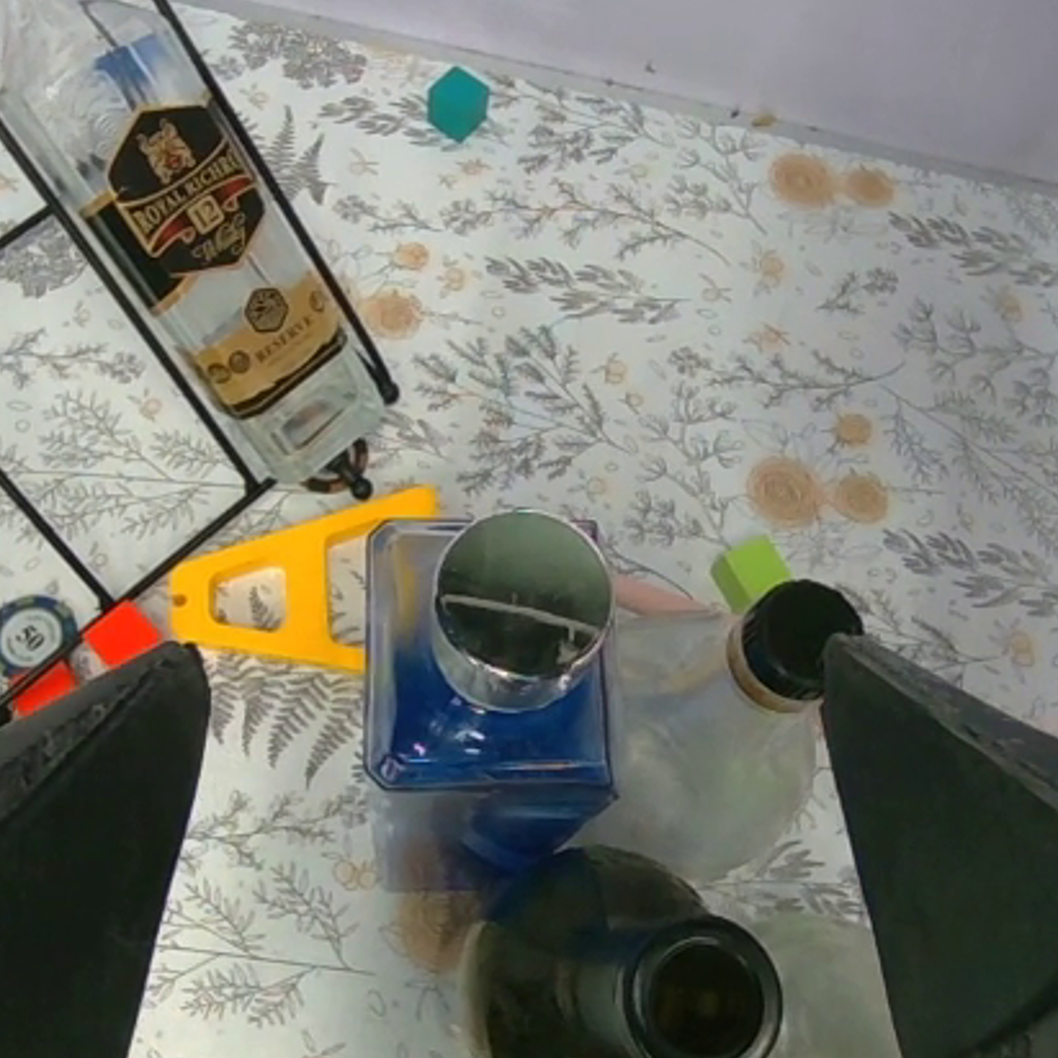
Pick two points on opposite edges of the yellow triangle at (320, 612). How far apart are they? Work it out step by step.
Physical size ~ 6.7 cm
Endpoints: (293, 530), (338, 667)
Size in pixels = sqrt((338 - 293)**2 + (667 - 530)**2) = 144 px
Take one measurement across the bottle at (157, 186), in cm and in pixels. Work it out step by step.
Physical size ~ 6.8 cm
Endpoints: (89, 231), (233, 136)
Size in pixels = sqrt((233 - 89)**2 + (231 - 136)**2) = 173 px
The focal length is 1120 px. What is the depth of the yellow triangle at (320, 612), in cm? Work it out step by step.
Depth = focal length * physical size / size in pixels = 1120 * 6.7 / 144 = 52.1 cm
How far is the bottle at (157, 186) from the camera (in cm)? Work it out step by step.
Depth = focal length * physical size / size in pixels = 1120 * 6.8 / 173 = 44.0 cm
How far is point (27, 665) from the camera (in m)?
0.493
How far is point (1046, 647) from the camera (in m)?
0.551
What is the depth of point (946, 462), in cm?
58.6
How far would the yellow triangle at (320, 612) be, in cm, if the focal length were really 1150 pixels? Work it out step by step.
Depth = focal length * physical size / size in pixels = 1150 * 6.7 / 144 = 53.5 cm
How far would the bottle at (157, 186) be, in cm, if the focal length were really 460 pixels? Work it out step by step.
Depth = focal length * physical size / size in pixels = 460 * 6.8 / 173 = 18.1 cm
